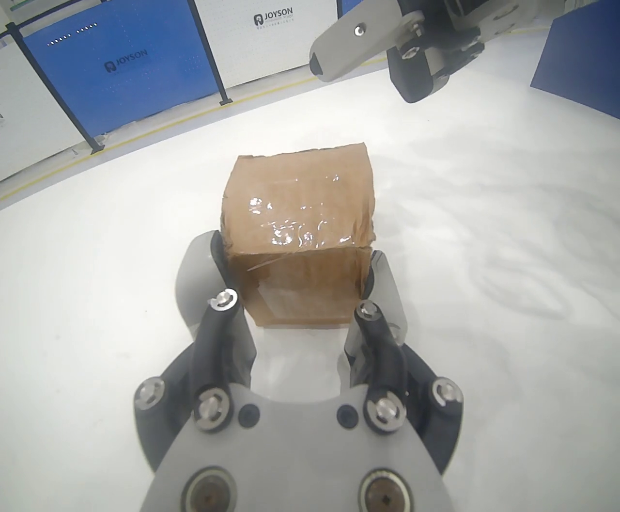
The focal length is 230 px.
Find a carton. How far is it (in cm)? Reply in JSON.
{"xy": [298, 213], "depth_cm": 10.6}
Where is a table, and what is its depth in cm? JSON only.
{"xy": [485, 243], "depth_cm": 17.4}
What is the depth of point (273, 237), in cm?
10.2
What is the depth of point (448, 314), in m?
0.145
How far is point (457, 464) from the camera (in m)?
0.100
